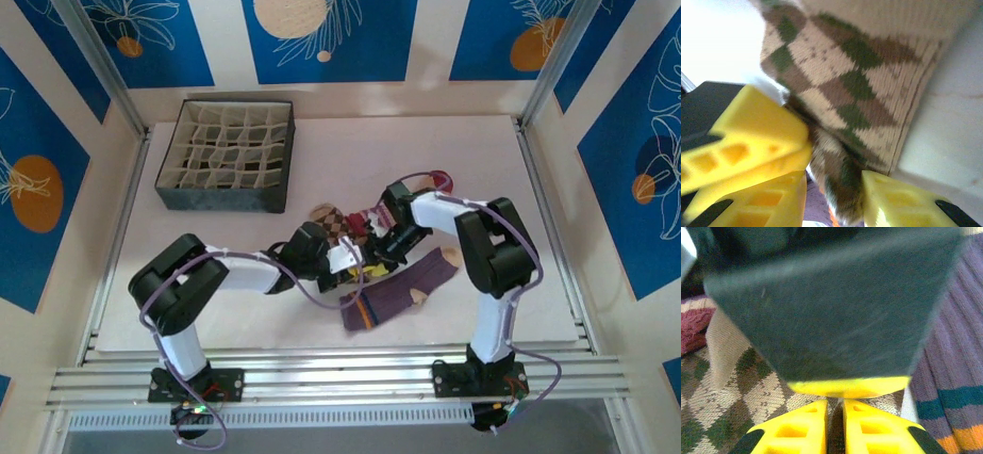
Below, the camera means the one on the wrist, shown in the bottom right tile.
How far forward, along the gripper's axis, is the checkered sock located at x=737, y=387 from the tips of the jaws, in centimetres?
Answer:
2.3 cm
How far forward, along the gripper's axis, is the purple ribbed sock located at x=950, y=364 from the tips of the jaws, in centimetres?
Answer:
2.1 cm
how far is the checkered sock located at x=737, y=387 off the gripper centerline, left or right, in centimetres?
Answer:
6.2 cm to the left
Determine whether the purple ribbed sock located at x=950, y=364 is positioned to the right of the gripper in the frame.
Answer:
Yes
